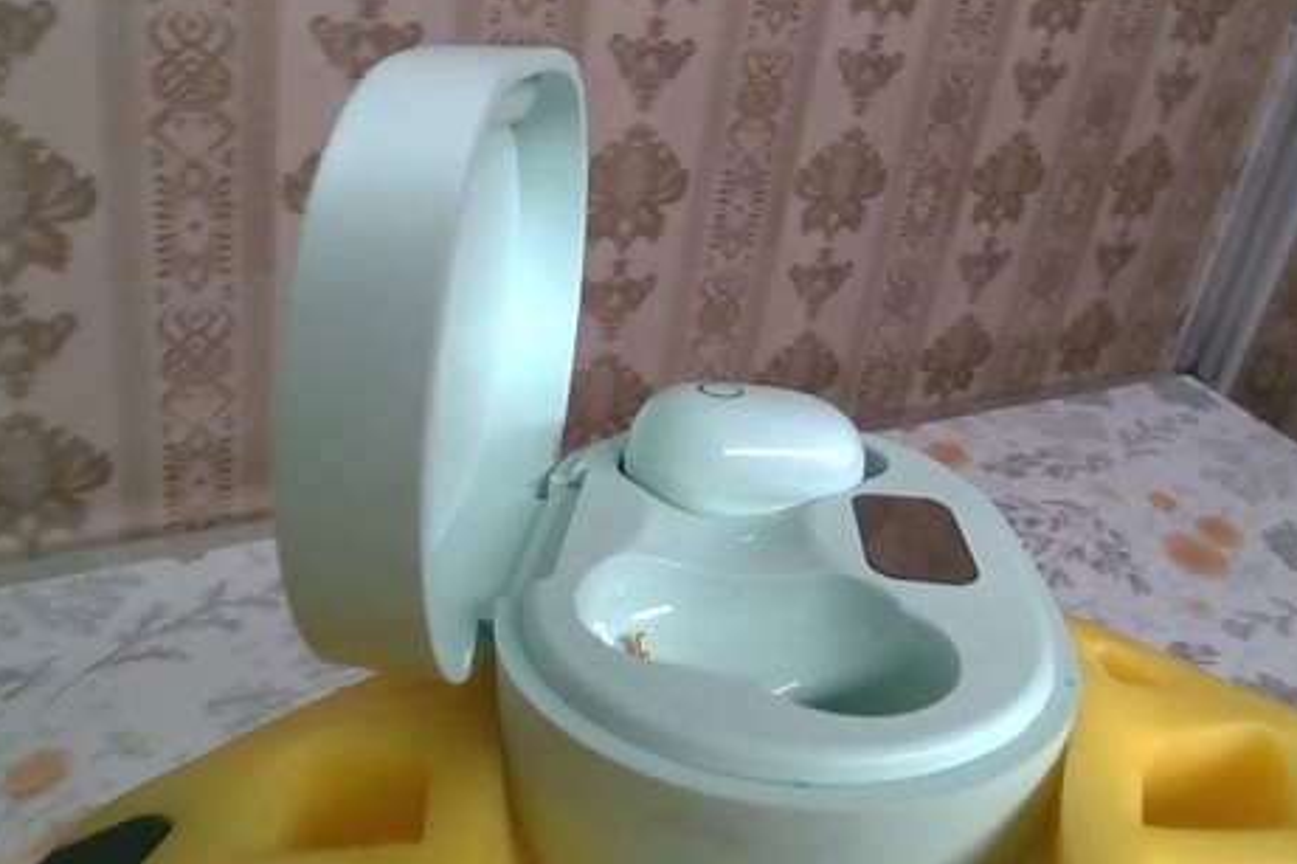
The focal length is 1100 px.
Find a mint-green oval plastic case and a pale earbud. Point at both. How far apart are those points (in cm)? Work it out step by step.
Mint-green oval plastic case: at (794, 645), depth ≈ 7.4 cm
Pale earbud: at (721, 448), depth ≈ 9.0 cm
Difference across the image ≈ 1.2 cm
Depth difference = 9.0 − 7.4 = 1.6 cm
Straight-line distance = √(difference across the image² + depth difference²) = √(1.2² + 1.6²) = 2.0 cm
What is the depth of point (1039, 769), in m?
0.063
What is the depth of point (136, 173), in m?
0.460
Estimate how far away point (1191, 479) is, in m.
0.744
